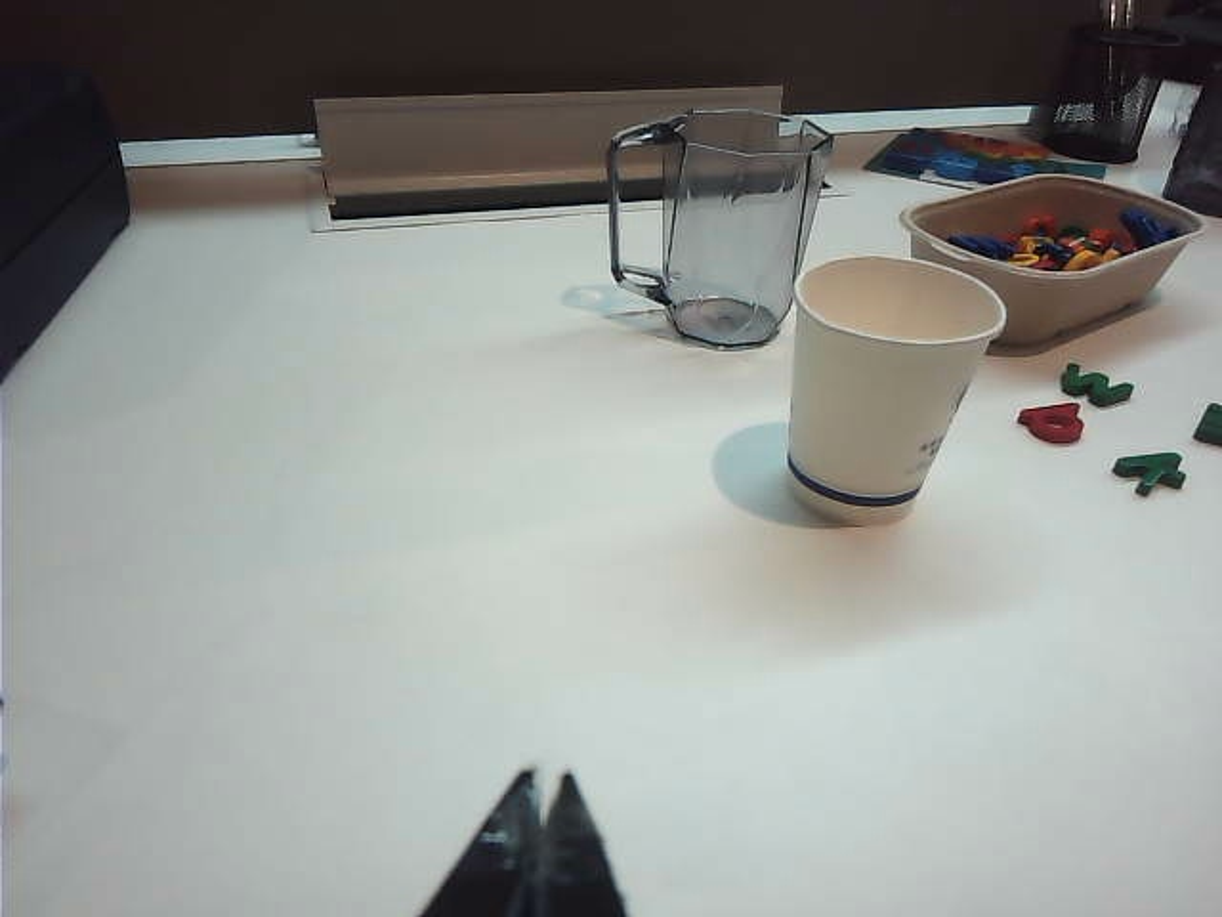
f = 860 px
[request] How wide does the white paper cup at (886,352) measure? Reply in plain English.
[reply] Maybe 58 millimeters.
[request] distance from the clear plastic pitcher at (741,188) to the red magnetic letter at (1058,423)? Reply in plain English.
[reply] roughly 184 millimeters
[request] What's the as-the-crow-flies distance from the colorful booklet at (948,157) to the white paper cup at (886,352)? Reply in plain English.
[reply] About 521 millimeters.
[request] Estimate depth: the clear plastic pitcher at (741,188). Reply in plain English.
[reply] About 399 millimeters.
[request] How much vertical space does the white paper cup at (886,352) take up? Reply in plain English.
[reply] It's 85 millimeters tall.
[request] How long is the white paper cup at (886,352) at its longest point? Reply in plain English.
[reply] 101 millimeters or so.
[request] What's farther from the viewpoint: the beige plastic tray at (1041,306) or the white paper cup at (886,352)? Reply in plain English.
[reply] Looks like the beige plastic tray.
